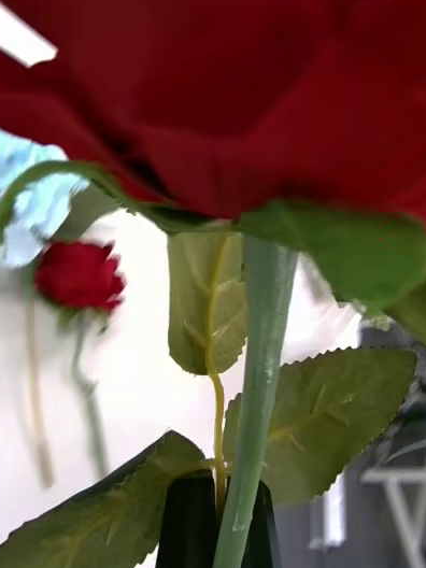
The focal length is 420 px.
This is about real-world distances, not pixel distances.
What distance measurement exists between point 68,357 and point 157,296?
0.480 feet

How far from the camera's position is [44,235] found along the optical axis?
1.048 feet

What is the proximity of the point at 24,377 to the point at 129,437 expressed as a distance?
5.17 inches

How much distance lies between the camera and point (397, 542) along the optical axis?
2810 mm

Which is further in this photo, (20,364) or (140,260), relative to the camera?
(140,260)

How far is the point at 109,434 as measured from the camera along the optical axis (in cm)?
42.1

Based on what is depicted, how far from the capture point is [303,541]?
6.470ft

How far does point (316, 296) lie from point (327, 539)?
5.530 ft

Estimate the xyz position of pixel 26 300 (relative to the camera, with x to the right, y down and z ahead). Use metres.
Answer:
(-0.170, 0.015, 0.387)

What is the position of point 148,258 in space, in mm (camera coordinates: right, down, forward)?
(-79, -31, 526)

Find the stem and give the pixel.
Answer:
(252, 420)

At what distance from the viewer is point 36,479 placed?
0.355 meters

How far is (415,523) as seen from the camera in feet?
9.633

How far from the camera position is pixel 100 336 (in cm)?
44.1

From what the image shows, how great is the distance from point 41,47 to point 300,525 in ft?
7.096

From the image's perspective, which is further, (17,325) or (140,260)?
(140,260)

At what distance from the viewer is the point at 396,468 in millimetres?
2932

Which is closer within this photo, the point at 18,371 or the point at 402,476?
the point at 18,371
